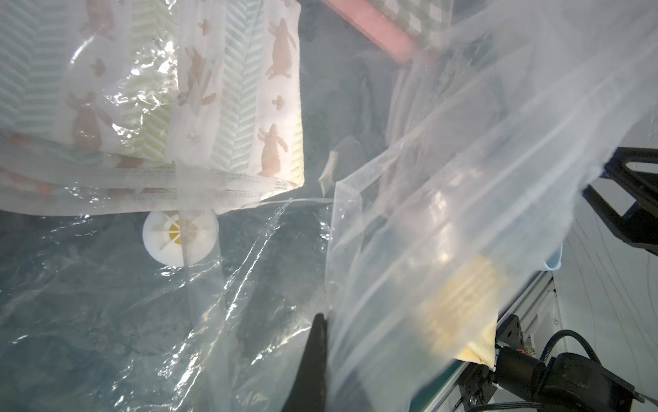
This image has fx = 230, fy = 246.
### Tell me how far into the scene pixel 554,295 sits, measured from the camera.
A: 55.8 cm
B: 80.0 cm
A

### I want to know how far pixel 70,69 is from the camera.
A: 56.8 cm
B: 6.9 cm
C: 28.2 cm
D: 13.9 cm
D

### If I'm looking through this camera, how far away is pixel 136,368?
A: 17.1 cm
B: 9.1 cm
A

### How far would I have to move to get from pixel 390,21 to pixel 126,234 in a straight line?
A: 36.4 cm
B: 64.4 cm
A

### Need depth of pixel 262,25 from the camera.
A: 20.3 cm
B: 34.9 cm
A

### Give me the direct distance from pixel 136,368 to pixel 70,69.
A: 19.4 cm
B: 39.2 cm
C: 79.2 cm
A

